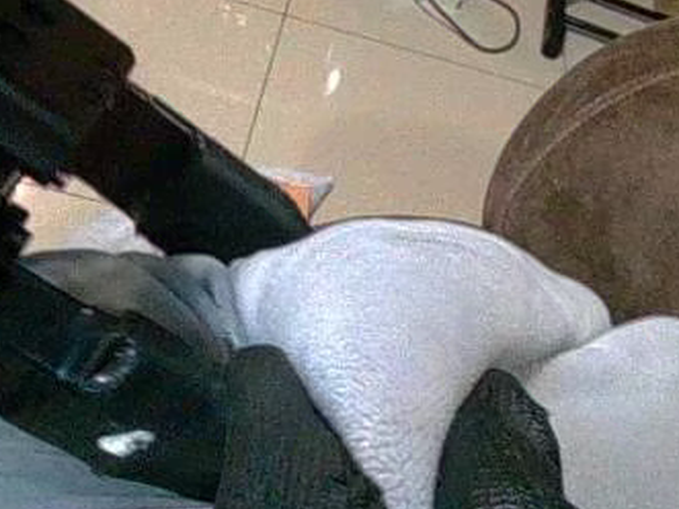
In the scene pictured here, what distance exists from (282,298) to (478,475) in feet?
0.109

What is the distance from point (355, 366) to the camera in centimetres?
7.6

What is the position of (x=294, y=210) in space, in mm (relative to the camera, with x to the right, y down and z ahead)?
(-10, -9, 185)

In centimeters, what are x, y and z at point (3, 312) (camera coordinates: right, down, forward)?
(-5.1, 0.9, 12.4)

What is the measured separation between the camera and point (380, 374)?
0.248 feet

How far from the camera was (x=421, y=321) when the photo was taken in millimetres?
83

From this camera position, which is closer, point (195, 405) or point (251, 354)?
point (251, 354)

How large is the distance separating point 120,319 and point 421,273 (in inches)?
2.25

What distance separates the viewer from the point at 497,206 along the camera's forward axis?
684mm

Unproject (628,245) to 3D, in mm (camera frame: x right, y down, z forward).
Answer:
(211, -6, 621)

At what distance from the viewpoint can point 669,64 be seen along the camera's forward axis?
599 mm

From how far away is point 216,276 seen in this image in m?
0.158

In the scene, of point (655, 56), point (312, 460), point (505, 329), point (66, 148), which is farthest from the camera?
point (655, 56)

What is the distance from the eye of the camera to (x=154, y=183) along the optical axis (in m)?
0.177

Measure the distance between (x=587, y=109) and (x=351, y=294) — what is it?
1.878ft

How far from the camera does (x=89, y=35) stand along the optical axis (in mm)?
154

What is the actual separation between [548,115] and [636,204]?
0.096 m

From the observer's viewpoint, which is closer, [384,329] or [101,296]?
[384,329]

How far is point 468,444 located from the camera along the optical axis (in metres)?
0.072

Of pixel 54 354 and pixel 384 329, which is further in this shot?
pixel 54 354

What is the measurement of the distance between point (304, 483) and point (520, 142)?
0.626m

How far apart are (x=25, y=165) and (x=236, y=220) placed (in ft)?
0.201

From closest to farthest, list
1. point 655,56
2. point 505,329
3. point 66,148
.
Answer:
point 505,329, point 66,148, point 655,56
